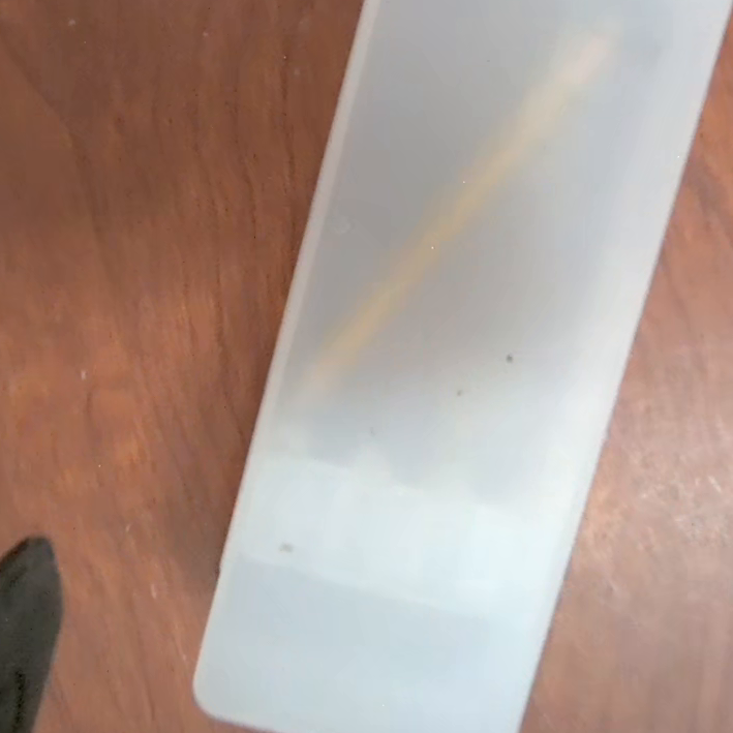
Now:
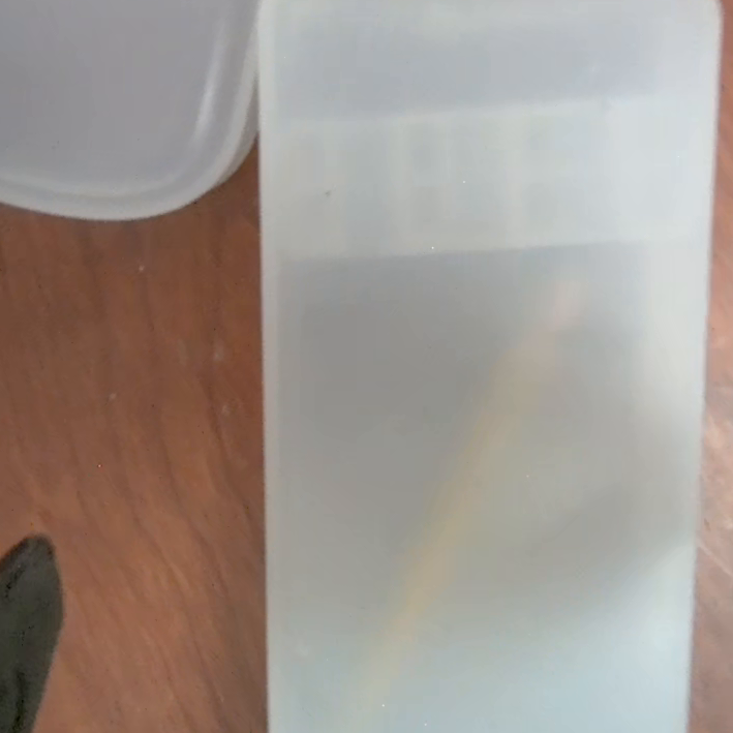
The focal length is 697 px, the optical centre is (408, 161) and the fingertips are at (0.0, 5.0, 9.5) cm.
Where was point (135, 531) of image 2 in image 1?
[192, 155]
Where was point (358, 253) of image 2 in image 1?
out of view
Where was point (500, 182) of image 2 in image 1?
out of view
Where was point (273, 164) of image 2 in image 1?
out of view
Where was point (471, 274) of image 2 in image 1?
out of view
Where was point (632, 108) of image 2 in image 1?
out of view
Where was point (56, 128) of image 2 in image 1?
out of view
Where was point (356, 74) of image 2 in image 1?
out of view
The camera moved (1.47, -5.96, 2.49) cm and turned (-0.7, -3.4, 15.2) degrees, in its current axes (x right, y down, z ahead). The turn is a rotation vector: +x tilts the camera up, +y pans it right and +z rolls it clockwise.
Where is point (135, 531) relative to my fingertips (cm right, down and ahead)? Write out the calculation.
Match in image 1: (192, 155)
Lens distortion: small
Without the rotation = (192, 155) rotated by (0.7, 3.4, -15.2) degrees = (241, 197)
Parallax in y = 197 - 531 = -334 px
Pixels from centre = 197 - 161 = 36 px
Depth = (focal length * move down - pixels from centre * move ahead) / parallax = (697 * (-5.96) - 36 * 2.49) / (-334) = (-4154.12 - 89.64) / (-334) = -4243.76 / (-334) = 12.7 cm
Right of the camera: about -5.0 cm
Down from the camera: about 6.3 cm
Offset = (right, down, depth) - fingertips = (-5.0, 6.3, 12.7) - (0.0, 5.0, 9.5) = (-5.0, 1.3, 3.2) cm
Between the fingers? no
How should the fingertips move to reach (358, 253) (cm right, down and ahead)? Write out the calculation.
Match in image 1: out of view, so can't triangulate
Depth: about 11.2 cm
Right of the camera = (x - centre x) * depth / focal length = (358 - 408) * 11.2 / 697 = -0.8 cm
Down from the camera = (y - centre y) * depth / focal length = (253 - 161) * 11.2 / 697 = 1.5 cm
Offset = (right, down, depth) - fingertips = (-0.8, 1.5, 11.2) - (0.0, 5.0, 9.5) = (-0.8, -3.5, 1.7) cm
Between the fingers? no
